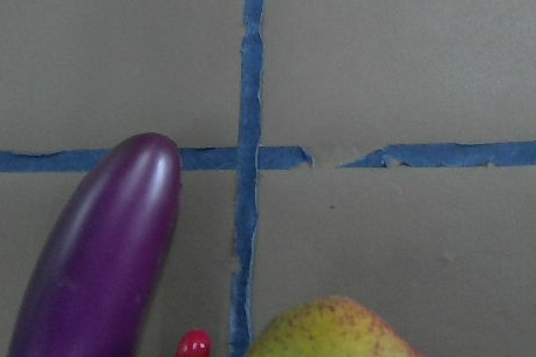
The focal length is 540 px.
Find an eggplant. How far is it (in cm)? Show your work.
Location: (84, 307)
Edges: (42, 250), (154, 284)
Size in pixels = √((154 - 42)² + (284 - 250)²) = 117 px
Physical size ≈ 4.3 cm
Depth = focal length · physical size / size in pixels = 540 · 4.3 / 117 = 19.8 cm
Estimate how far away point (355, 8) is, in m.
0.25
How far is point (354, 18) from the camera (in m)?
0.25
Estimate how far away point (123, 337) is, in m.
0.20
